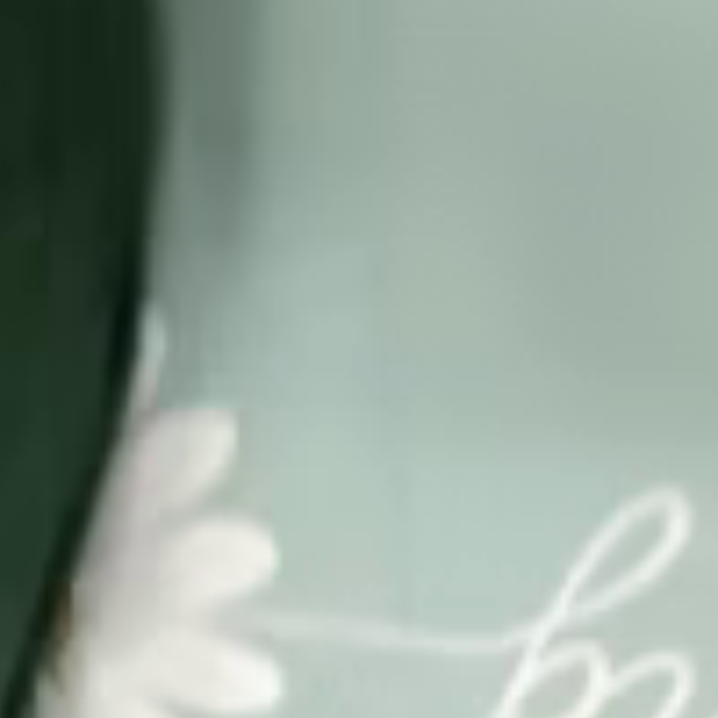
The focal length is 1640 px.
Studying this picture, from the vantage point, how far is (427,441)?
23.4 centimetres

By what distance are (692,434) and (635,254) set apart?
24 mm

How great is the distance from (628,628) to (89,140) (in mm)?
109

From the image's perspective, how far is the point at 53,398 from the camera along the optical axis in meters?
0.263

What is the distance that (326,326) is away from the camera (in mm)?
242

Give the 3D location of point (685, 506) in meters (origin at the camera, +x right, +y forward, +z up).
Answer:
(0.042, 0.217, -0.019)

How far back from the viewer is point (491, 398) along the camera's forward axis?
229 mm

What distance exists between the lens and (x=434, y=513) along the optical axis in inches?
9.24

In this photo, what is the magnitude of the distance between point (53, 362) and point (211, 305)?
0.029m

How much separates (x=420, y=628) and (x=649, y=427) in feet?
0.150

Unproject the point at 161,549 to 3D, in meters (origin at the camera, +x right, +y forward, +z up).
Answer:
(-0.032, 0.262, -0.030)

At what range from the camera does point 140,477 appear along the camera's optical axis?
0.263 meters

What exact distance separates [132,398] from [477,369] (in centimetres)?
6.1

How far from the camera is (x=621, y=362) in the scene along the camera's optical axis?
0.219 meters

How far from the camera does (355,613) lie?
24.4 centimetres

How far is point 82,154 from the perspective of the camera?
257 millimetres

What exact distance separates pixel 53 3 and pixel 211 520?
3.22 inches

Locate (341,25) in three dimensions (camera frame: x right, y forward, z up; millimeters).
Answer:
(-3, 237, 46)
